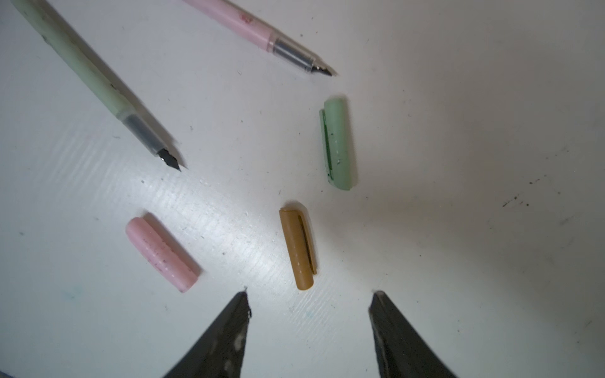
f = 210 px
The Euclidean distance from the green pen at (82, 62) to the surface at (372, 335) measures 268mm.
A straight line from the surface at (240, 203) to the surface at (181, 273) would be 60mm long.
Taking depth into account, the pink pen at (242, 23) and the tan-brown cap at (298, 249) are 142mm apart.
The green cap at (339, 144) and the pink cap at (162, 254) sit about 138mm from each other.
The pink pen at (242, 23) has a depth from the camera of 131mm.
